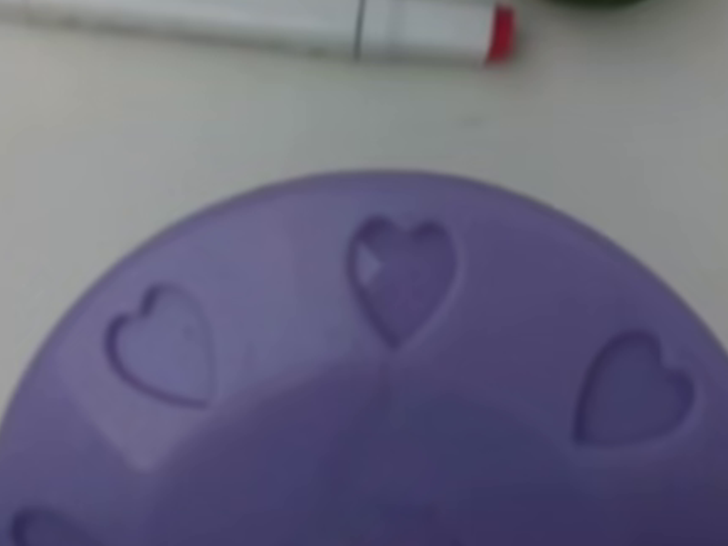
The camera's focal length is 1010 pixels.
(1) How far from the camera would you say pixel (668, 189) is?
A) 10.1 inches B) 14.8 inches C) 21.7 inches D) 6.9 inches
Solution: A) 10.1 inches
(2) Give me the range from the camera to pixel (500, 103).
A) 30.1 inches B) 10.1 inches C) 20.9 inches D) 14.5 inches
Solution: B) 10.1 inches
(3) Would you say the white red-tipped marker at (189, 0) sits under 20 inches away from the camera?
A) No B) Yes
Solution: B) Yes
